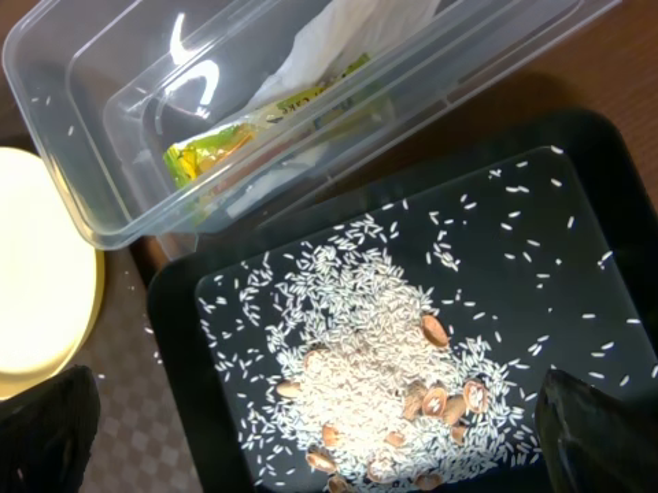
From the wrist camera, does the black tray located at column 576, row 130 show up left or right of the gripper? right
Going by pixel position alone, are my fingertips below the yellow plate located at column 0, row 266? yes
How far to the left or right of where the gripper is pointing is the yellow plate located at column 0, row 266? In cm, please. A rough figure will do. left 24
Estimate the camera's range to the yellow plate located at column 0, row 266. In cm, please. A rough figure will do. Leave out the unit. 34
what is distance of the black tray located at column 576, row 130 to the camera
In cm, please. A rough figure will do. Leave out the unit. 22
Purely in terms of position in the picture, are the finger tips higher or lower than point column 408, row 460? higher
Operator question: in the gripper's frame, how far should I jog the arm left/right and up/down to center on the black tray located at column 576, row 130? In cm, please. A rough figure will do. right 13; up 3
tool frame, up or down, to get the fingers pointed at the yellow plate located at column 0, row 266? down
